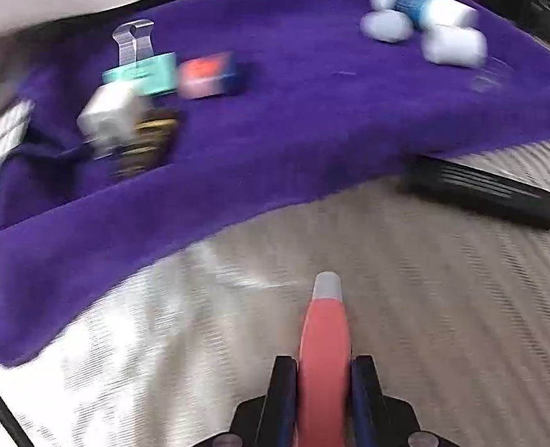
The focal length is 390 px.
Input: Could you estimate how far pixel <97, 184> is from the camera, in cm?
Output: Roughly 18.7 centimeters.
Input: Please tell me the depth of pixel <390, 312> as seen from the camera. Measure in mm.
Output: Pixel <390, 312> sits about 136 millimeters away.
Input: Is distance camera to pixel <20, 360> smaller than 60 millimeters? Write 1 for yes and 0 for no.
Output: 0
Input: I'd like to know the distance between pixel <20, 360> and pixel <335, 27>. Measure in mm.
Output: 295 millimeters
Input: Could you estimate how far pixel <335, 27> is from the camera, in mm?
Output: It's 276 millimeters away.
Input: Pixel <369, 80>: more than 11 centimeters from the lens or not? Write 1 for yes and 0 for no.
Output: 1
